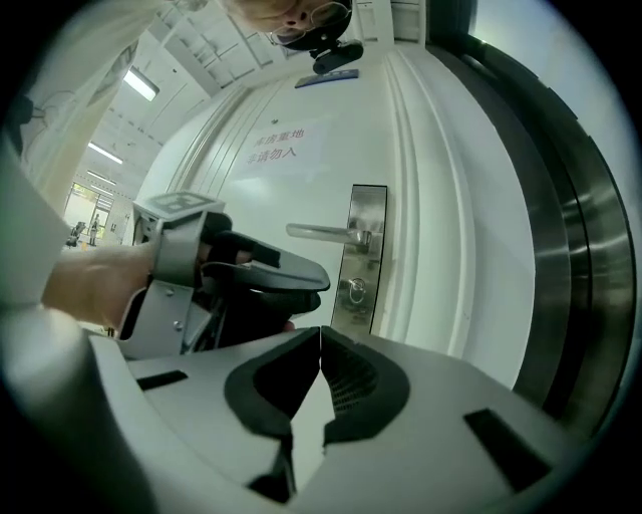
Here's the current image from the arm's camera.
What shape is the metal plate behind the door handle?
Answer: It is a tall, narrow rectangle.
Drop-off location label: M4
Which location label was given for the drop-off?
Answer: M4
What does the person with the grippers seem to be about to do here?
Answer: They seem to be about to open a closed white door, with the grippers held up near its handle.
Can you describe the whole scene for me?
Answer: A fisheye view looks past a gripper's black-tipped jaws toward a white door with a silver lever handle and a paper notice in red characters. A hand holds another gripper device on the left, and part of a face with glasses and a black cap shows at the top. Behind them is a bright indoor space with long ceiling lights.
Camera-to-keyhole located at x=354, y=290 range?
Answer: approximately 246 mm
